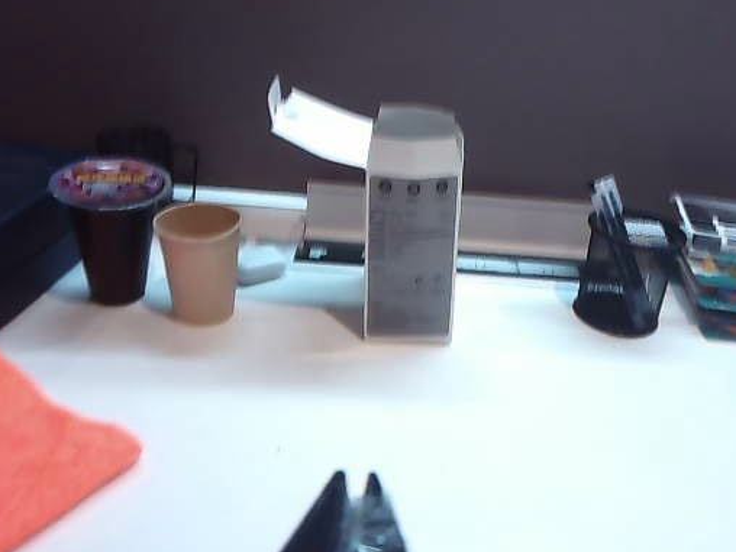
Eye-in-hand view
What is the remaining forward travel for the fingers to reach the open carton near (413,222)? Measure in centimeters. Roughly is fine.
The open carton near (413,222) is 41 centimeters ahead.
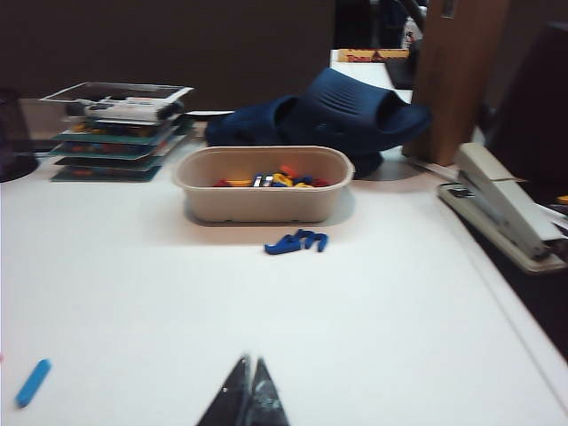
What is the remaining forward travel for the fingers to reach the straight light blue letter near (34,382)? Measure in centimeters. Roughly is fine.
The straight light blue letter near (34,382) is 10 centimeters ahead.
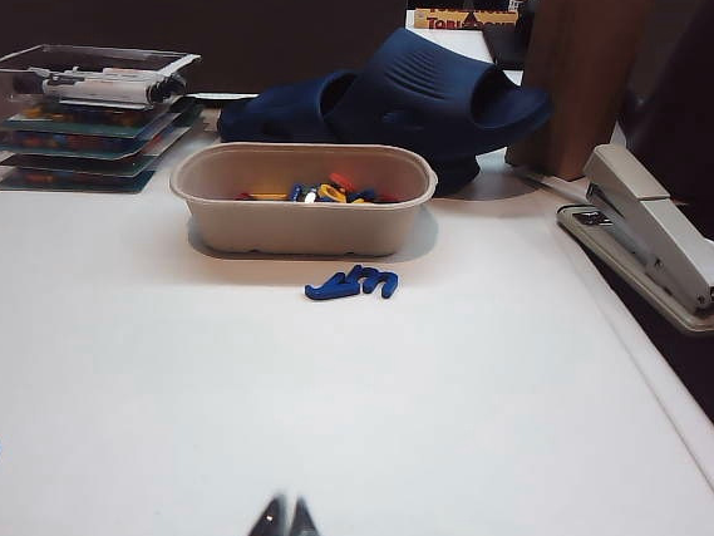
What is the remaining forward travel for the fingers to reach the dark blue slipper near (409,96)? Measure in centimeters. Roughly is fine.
The dark blue slipper near (409,96) is 42 centimeters ahead.
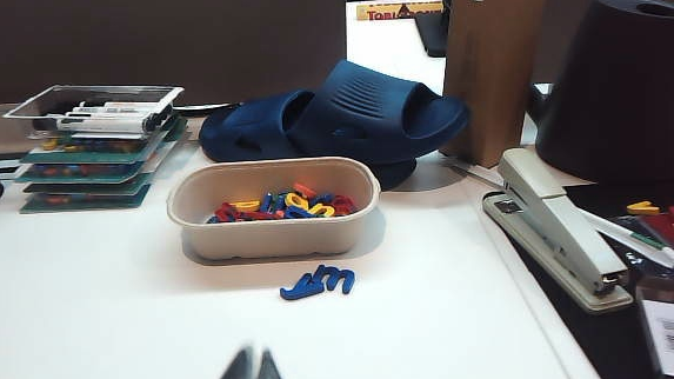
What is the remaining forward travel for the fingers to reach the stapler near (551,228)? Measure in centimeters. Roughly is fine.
The stapler near (551,228) is 28 centimeters ahead.
